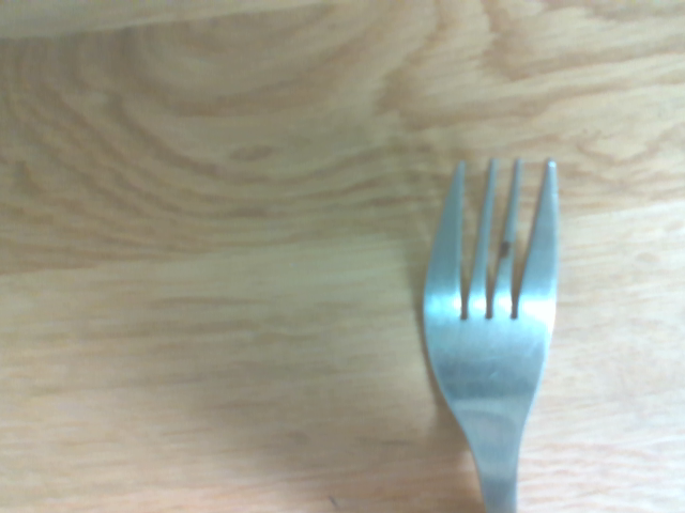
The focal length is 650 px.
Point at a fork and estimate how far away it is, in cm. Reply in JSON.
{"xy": [486, 339], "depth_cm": 14.0}
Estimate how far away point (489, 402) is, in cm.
14.0
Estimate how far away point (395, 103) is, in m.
0.14
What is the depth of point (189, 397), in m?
0.14
